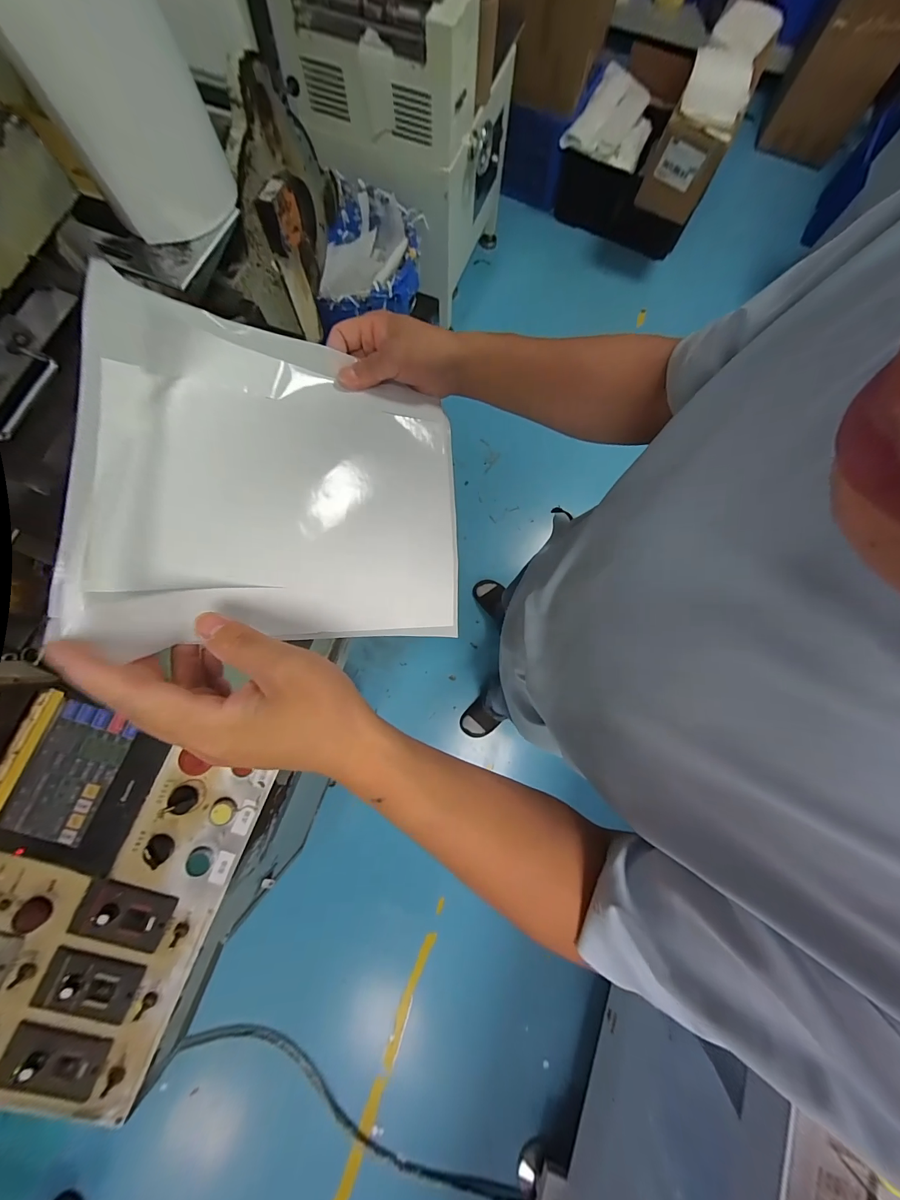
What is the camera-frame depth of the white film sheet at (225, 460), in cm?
30.3
